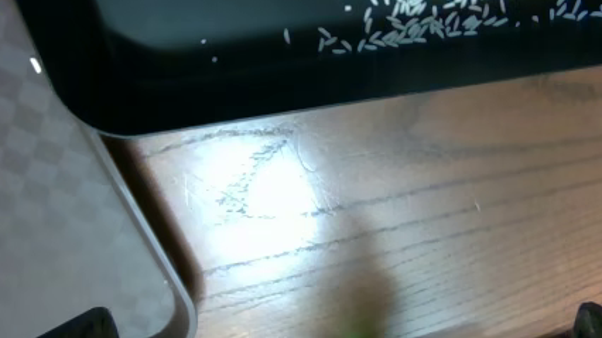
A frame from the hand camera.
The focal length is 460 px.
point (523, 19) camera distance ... 8.1 inches.
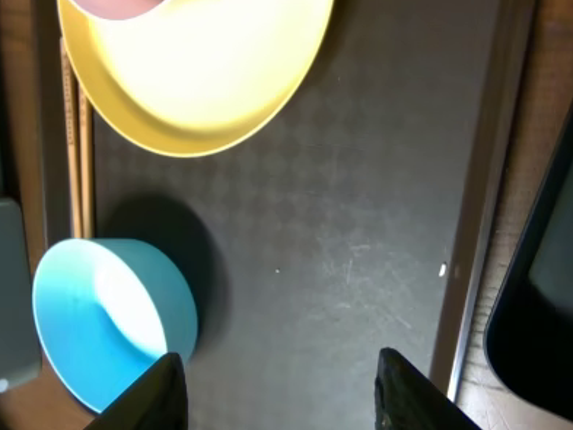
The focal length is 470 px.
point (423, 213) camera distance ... 9.1 inches.
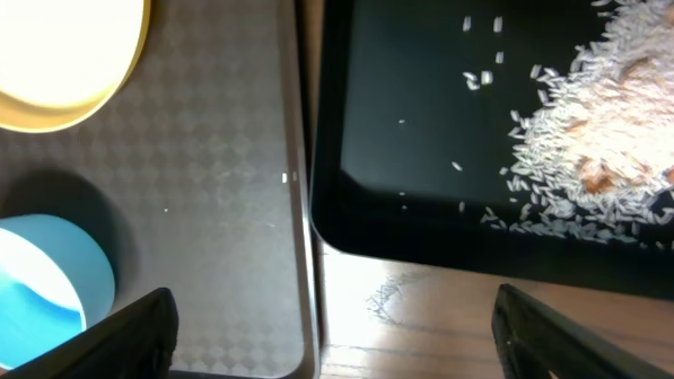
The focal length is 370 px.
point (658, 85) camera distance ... 7.4 inches.
